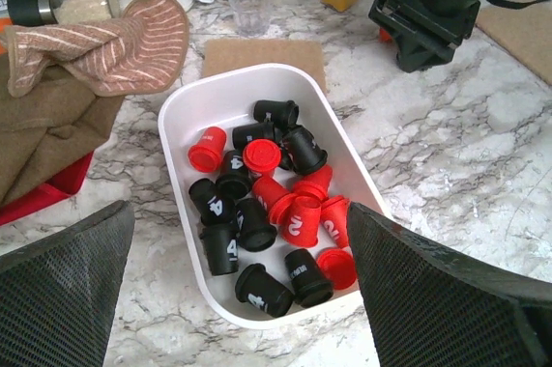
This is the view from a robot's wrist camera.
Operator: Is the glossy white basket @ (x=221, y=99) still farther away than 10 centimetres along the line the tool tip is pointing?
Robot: Yes.
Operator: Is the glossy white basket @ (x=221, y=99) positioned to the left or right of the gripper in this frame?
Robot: left
